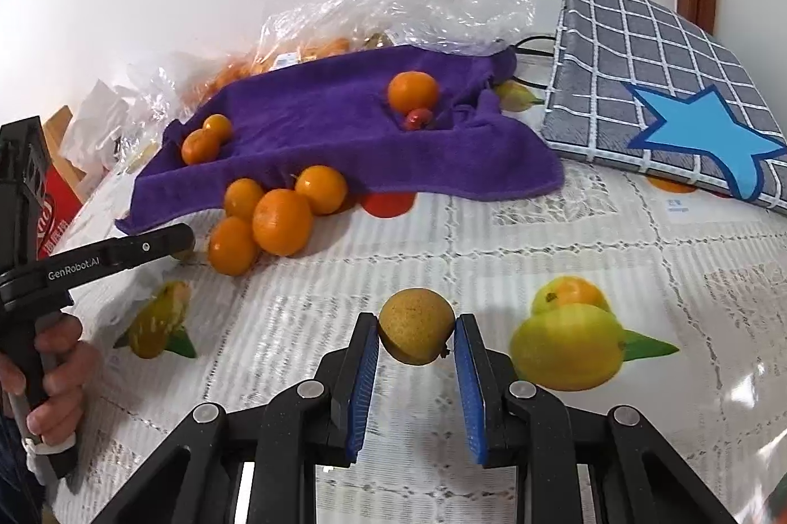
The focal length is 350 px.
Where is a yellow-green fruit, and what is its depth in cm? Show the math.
Location: (417, 318)
Endpoints: (398, 360), (430, 290)
Size in pixels = sqrt((430 - 398)^2 + (360 - 290)^2) = 77 px
Actual size: about 2.8 cm
Depth = focal length * actual size / size in pixels = 350 * 2.8 / 77 = 12.7 cm
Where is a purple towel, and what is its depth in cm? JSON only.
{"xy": [320, 112], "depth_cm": 33.0}
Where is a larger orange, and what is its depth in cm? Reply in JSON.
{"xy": [282, 219], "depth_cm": 19.0}
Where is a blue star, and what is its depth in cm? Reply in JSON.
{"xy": [696, 125], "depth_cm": 20.5}
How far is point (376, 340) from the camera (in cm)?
11.3
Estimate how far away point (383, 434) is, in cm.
12.6
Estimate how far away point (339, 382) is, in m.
0.082
